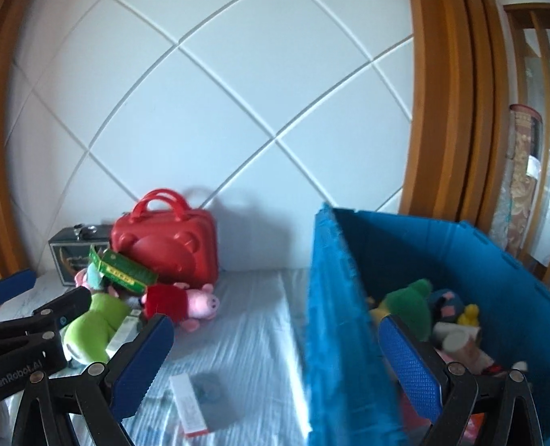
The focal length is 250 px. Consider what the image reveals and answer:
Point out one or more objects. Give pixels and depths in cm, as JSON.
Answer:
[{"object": "green plush", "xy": [94, 328], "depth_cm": 38.9}]

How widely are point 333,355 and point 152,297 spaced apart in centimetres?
44.4

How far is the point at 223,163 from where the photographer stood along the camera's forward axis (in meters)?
0.699

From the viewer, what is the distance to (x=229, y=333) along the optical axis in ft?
1.802

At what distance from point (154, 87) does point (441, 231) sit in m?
0.877

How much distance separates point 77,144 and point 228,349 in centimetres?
76.9

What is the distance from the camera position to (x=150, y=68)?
557 mm

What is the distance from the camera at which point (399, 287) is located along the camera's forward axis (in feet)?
1.899

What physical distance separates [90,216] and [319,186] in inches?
30.34

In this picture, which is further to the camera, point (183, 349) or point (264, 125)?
point (264, 125)

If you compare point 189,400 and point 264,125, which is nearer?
point 189,400

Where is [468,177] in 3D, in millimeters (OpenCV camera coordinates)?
(692, -181, 686)

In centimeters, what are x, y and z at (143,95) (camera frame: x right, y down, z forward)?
(-38.1, -38.0, 58.4)

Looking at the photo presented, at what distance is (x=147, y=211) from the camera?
0.636 metres

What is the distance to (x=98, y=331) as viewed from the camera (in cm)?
39.5

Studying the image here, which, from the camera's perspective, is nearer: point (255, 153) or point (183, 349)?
point (183, 349)

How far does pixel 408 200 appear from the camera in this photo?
0.718 meters

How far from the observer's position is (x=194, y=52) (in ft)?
1.854
